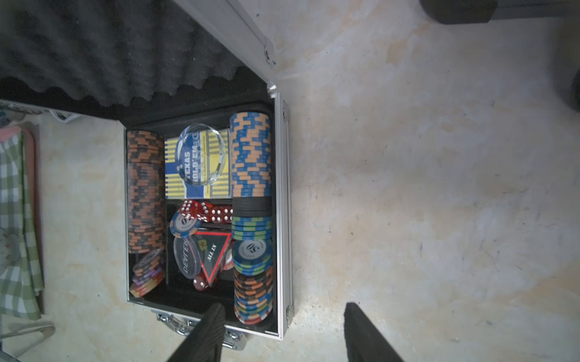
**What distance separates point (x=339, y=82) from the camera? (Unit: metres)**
approximately 0.190 metres

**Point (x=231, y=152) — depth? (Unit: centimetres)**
approximately 18.0 centimetres

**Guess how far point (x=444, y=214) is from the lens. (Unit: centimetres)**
approximately 16.3 centimetres

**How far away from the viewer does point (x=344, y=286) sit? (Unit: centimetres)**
approximately 19.0 centimetres

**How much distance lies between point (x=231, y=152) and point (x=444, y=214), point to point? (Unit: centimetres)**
approximately 18.4 centimetres

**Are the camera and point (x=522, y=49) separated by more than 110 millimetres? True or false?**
true

